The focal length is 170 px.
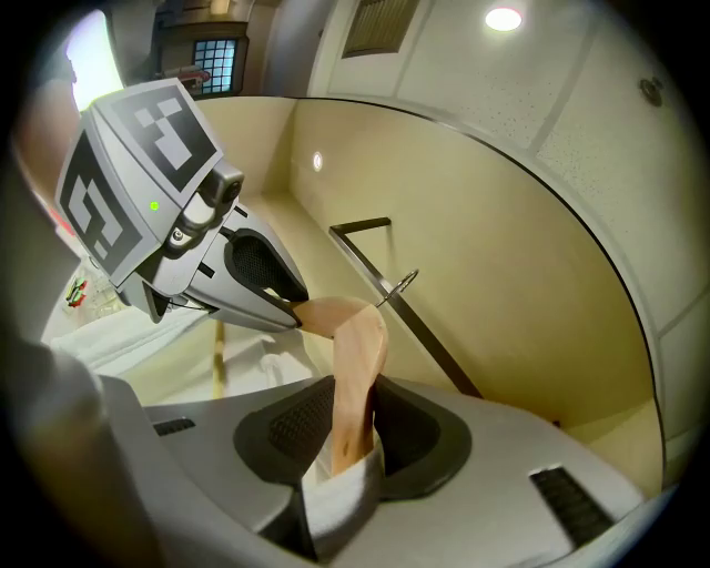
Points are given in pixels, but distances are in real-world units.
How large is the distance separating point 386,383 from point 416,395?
0.023m

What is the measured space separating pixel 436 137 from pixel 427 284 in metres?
0.376

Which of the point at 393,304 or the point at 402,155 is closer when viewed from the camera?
the point at 393,304

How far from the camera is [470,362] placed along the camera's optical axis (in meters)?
0.410

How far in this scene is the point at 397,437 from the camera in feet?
0.228

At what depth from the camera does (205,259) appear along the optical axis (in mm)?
89

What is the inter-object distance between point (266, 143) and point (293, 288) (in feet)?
3.462

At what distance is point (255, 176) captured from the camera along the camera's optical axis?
2.635 feet

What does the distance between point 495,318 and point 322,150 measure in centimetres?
86.1

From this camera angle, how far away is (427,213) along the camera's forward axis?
38.4 centimetres

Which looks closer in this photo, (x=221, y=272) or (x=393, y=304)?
(x=221, y=272)

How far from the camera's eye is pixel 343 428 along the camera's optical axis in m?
0.085

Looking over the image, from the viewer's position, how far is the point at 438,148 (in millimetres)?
291

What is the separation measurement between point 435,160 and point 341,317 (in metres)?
0.410

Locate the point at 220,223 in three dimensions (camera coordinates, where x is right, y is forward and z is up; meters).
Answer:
(-0.104, 0.103, 0.048)

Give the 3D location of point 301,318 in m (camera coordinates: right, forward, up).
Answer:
(-0.048, 0.140, -0.029)

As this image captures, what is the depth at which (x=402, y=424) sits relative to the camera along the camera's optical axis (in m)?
0.069

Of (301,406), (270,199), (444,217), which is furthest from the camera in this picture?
(270,199)

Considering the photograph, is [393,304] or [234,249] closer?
[234,249]

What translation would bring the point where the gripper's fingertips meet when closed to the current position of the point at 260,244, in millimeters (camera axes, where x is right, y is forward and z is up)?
(-79, 29, 90)

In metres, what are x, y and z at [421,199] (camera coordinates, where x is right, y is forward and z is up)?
(0.163, 0.382, 0.220)

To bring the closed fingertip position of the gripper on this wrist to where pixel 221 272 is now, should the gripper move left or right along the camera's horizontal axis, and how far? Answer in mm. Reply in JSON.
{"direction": "left", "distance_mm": 86}

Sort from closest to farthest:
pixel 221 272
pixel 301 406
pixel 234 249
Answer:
pixel 301 406 → pixel 221 272 → pixel 234 249

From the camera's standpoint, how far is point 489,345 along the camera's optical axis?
1.157 ft

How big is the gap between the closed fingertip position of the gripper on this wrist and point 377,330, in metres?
0.033

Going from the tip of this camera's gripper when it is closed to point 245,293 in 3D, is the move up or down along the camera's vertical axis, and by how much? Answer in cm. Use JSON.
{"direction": "up", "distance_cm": 4.8}

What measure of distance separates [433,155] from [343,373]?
453 mm
